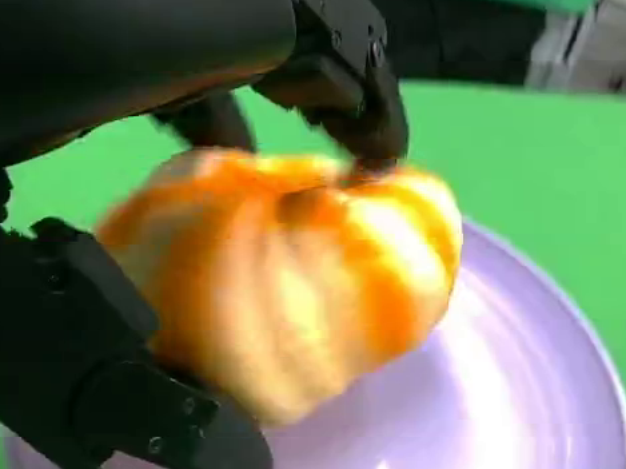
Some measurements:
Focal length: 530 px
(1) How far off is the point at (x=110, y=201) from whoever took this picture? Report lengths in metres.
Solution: 0.274 m.
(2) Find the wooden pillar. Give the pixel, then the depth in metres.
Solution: Not found.
